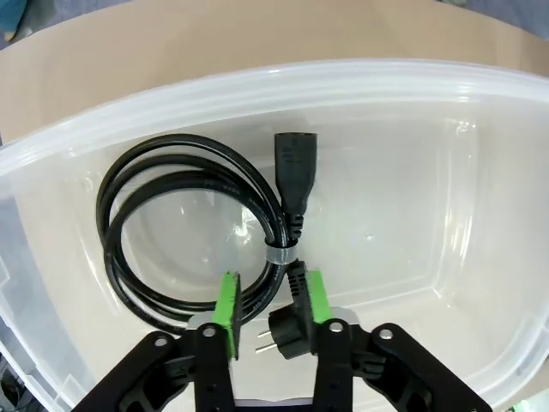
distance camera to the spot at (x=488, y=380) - 159 mm
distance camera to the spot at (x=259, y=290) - 191 mm
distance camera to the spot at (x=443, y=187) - 202 mm
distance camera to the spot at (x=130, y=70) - 171 mm
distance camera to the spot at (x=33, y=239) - 158 mm
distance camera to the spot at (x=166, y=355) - 91 mm
